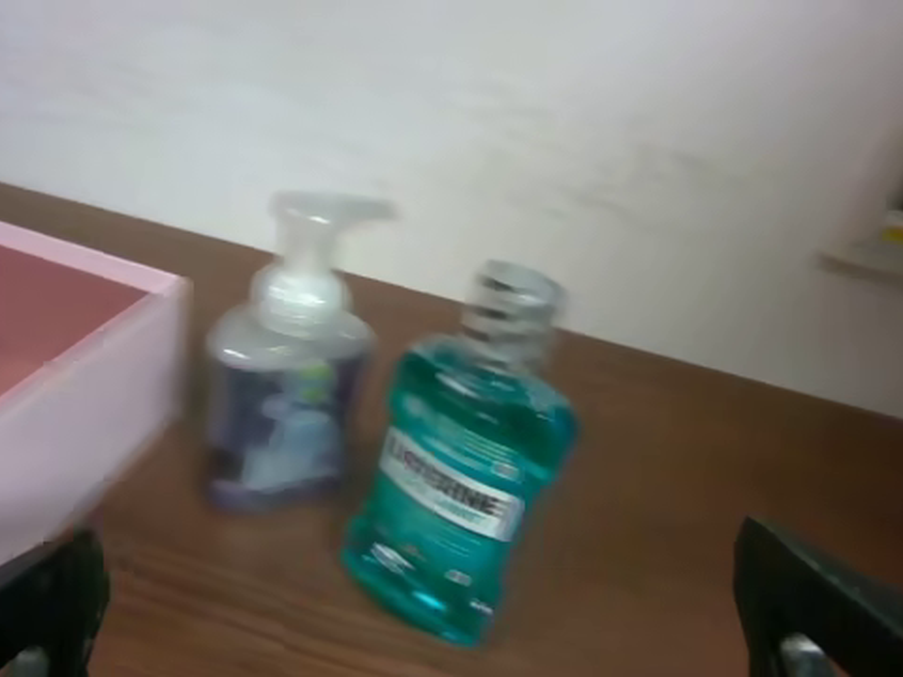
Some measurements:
Which direction should the teal mouthwash bottle at (482, 431) be nudged, right or left, to bring it sideways toward the pump soap bottle at (288, 341) in the picture?
=> left
To shift the view from the teal mouthwash bottle at (482, 431) toward the pump soap bottle at (288, 341), should the camera pan right or left?
=> left
